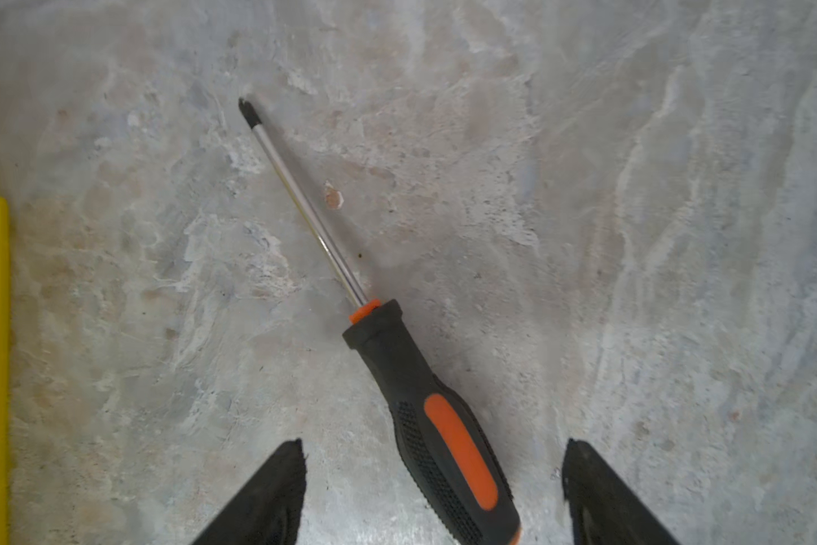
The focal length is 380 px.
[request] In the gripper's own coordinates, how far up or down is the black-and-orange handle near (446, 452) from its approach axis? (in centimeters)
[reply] 3.7 down
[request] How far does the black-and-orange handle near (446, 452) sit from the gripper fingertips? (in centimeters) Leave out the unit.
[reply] 4.6
